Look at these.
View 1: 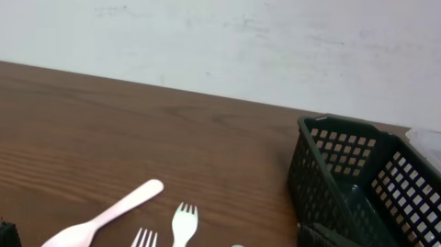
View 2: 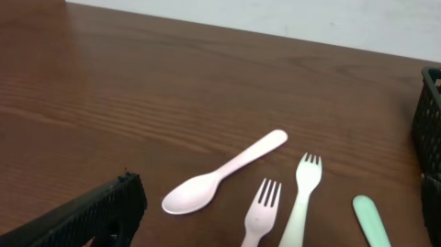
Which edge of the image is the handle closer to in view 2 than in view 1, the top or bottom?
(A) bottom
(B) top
(B) top
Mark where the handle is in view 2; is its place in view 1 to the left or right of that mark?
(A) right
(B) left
(B) left
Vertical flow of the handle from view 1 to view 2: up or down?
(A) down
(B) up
(B) up
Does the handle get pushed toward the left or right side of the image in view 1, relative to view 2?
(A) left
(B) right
(A) left
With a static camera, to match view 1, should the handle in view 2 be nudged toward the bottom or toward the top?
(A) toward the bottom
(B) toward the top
(A) toward the bottom
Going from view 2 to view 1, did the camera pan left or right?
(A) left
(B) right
(B) right
